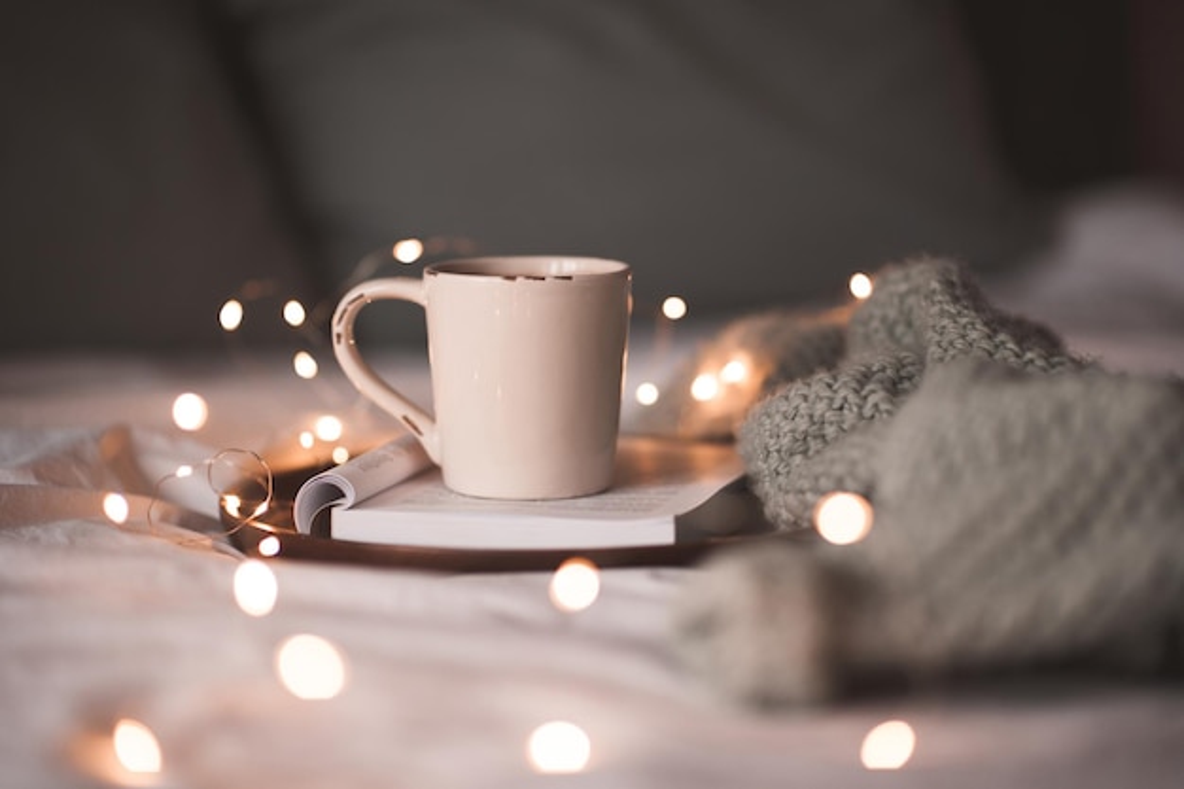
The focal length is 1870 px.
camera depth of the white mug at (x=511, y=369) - 29.3 inches.
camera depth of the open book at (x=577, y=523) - 27.7 inches.
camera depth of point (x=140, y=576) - 27.3 inches.
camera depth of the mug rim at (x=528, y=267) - 31.8 inches.
